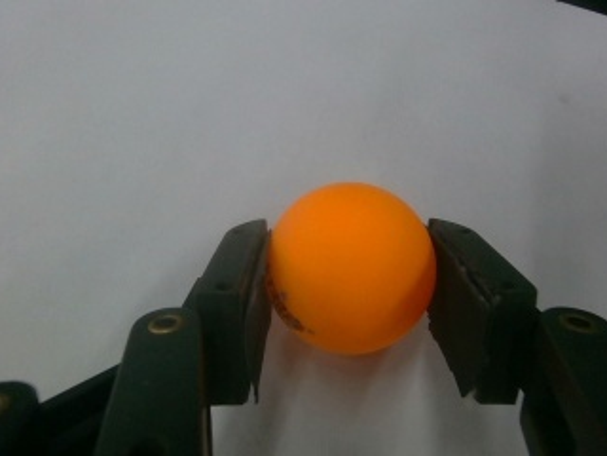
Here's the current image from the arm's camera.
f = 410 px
The estimated width of the orange ball at (349,251) is three centimetres.
Looking through the camera, the orange ball at (349,251) is about seven centimetres away.
